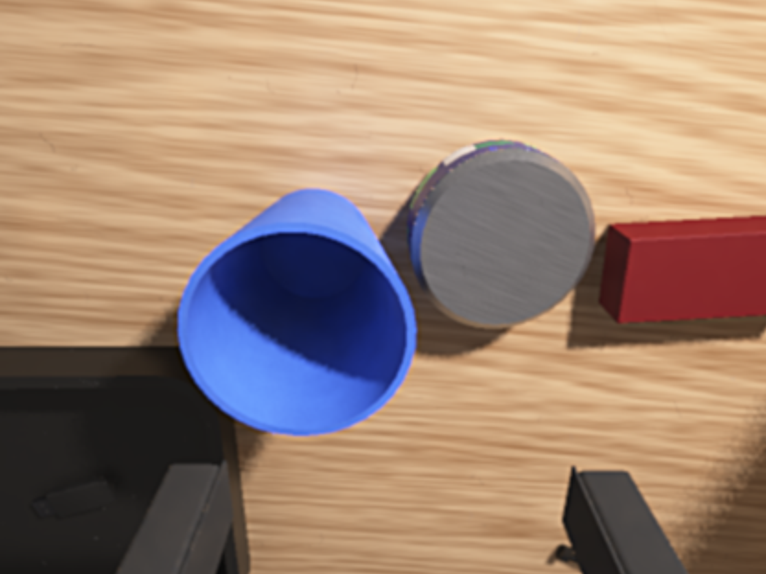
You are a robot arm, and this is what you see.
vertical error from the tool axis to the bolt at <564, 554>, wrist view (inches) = 8.3 down
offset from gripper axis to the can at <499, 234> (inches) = 2.0 to the right, 0.5 up
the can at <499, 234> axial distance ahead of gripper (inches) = 6.5
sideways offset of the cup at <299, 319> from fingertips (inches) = 1.7 to the left
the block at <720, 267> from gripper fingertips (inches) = 9.4
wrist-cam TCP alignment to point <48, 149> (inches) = 6.3 to the left, 1.7 up
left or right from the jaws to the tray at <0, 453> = left
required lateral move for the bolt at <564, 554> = right
